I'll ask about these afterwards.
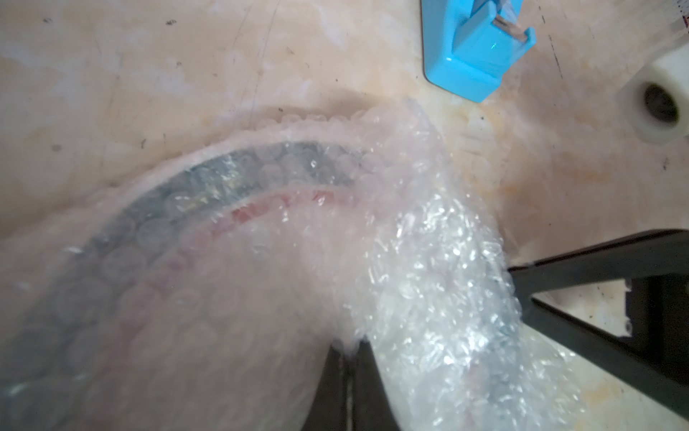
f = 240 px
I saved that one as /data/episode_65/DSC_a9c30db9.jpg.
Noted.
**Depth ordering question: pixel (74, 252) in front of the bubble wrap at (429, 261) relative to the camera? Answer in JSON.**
{"result": true}

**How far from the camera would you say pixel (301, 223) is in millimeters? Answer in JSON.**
{"result_mm": 103}

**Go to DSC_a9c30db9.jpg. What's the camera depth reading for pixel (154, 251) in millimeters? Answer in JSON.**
{"result_mm": 88}

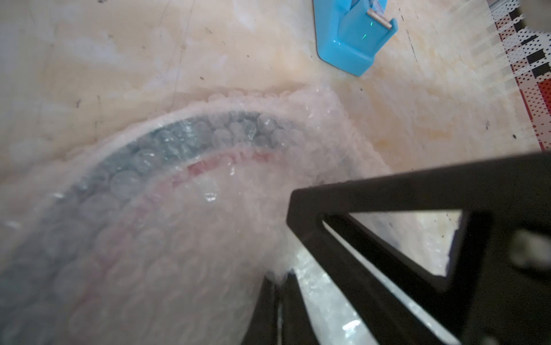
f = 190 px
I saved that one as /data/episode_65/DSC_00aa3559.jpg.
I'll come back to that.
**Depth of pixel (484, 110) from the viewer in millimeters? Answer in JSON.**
{"result_mm": 290}

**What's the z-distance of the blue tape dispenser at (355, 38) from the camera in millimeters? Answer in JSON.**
{"result_mm": 151}

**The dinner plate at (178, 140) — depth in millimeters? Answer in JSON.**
{"result_mm": 92}

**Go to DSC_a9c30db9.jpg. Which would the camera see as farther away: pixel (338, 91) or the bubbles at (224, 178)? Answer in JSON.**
{"result": "pixel (338, 91)"}

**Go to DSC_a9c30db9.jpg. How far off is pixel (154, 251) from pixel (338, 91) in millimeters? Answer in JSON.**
{"result_mm": 108}

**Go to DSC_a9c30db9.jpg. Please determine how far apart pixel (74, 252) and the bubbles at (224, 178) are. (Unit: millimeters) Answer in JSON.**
{"result_mm": 50}

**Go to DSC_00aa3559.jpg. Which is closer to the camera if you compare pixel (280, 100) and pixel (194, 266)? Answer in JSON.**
{"result": "pixel (194, 266)"}

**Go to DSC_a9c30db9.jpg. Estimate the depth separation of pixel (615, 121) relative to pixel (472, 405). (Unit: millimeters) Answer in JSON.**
{"result_mm": 127}

